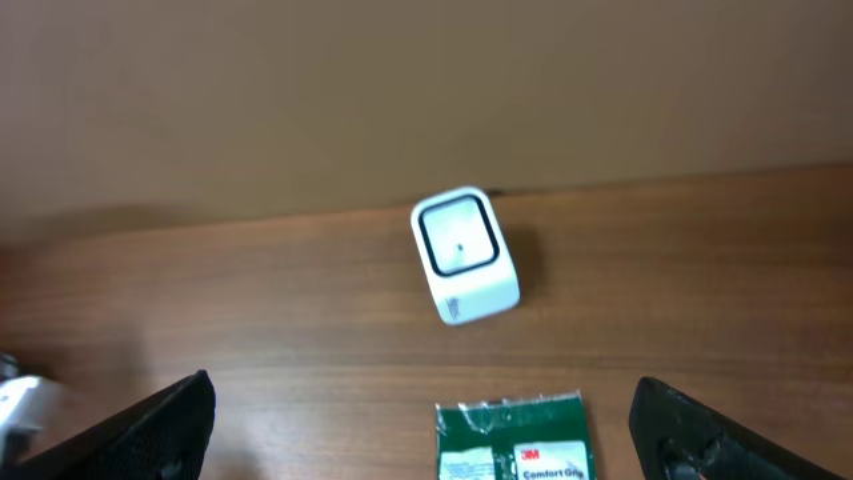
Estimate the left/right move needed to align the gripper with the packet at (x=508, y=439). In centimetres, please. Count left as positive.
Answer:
-7.6
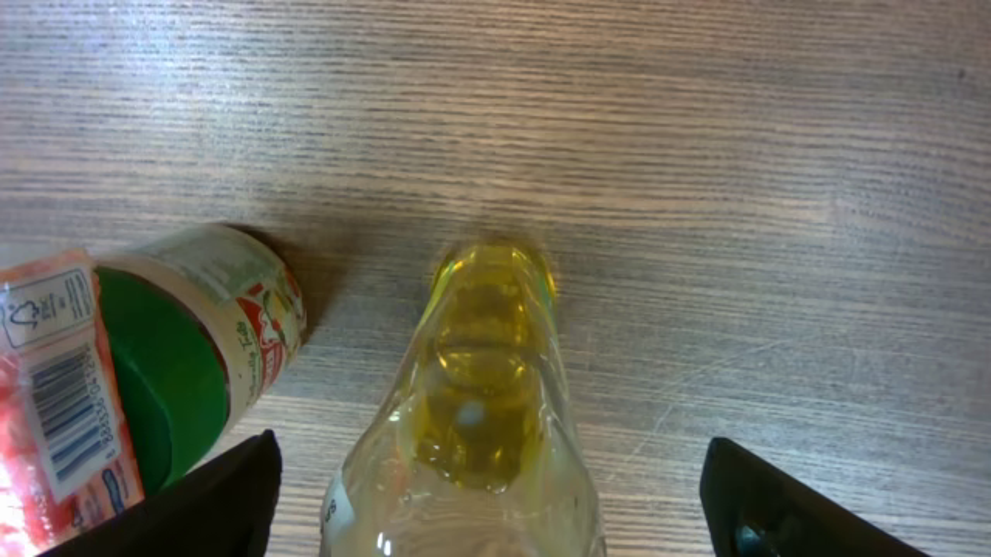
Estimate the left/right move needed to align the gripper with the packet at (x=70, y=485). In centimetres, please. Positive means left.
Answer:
+8.4
